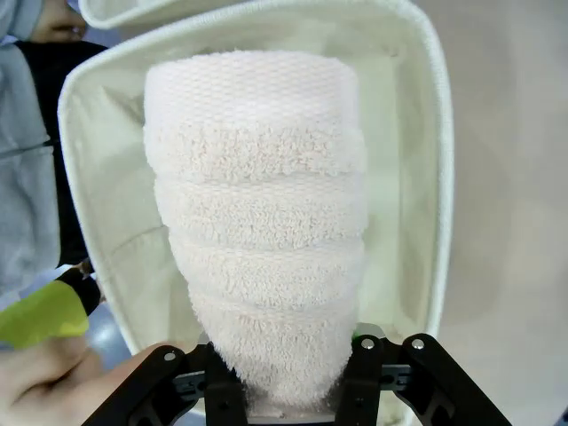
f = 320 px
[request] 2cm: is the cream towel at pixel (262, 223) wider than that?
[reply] yes
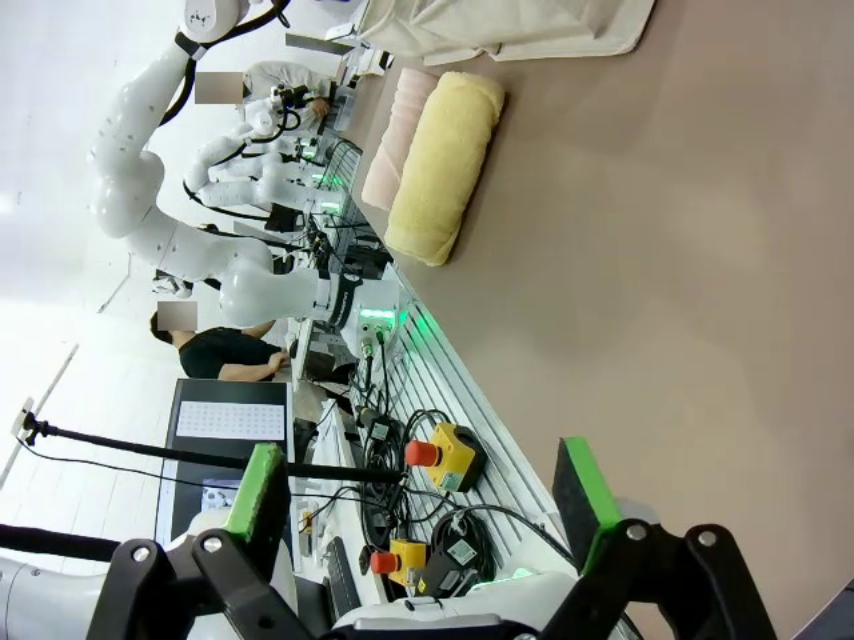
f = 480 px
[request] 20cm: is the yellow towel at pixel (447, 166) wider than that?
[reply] no
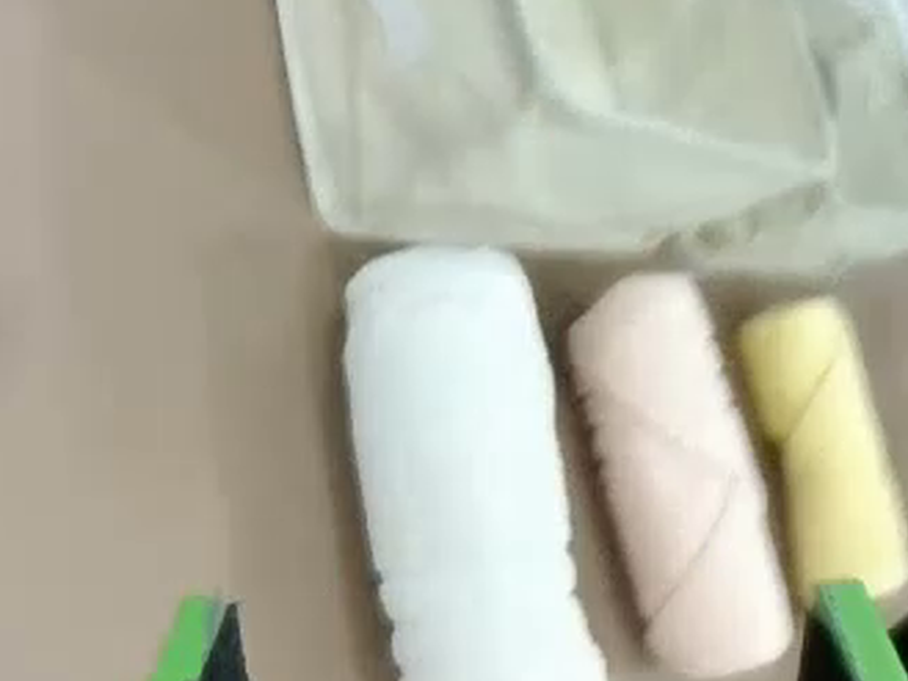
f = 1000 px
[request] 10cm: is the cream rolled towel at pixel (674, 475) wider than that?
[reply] no
